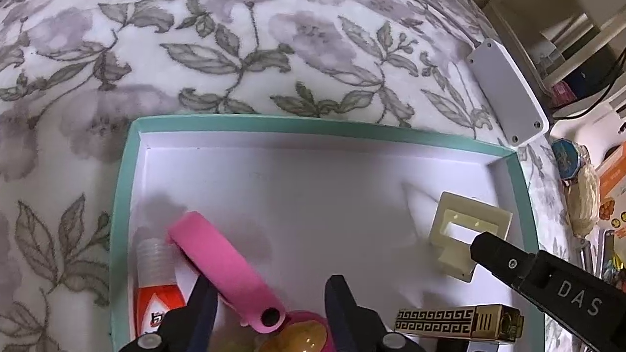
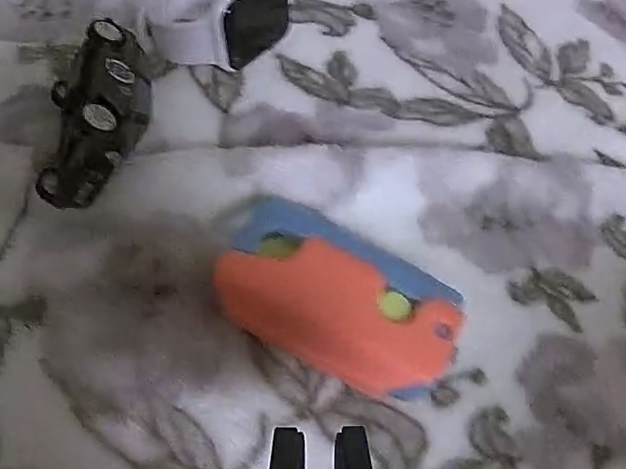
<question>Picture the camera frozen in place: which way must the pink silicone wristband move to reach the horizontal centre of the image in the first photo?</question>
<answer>right</answer>
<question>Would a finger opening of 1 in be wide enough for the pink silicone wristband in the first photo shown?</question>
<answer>yes</answer>
